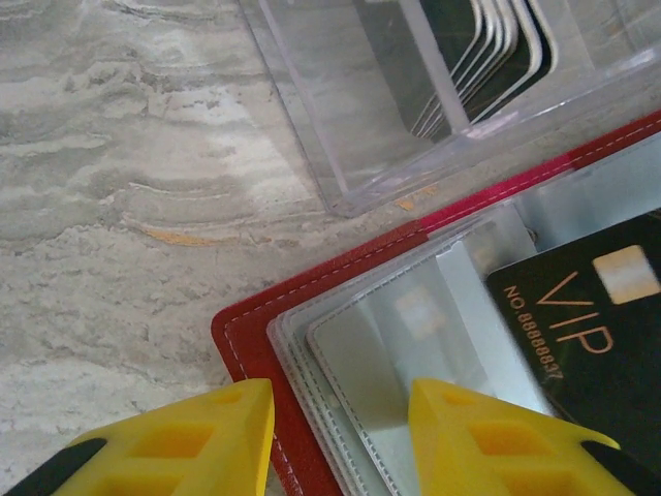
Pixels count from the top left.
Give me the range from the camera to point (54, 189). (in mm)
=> It's about 98 millimeters away.
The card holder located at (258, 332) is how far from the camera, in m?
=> It's about 0.100 meters away.
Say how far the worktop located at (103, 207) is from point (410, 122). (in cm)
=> About 8.0 centimeters.
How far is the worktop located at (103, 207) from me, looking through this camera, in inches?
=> I'd estimate 3.9 inches.
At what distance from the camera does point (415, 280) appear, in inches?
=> 3.9 inches.
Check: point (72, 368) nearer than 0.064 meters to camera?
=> no
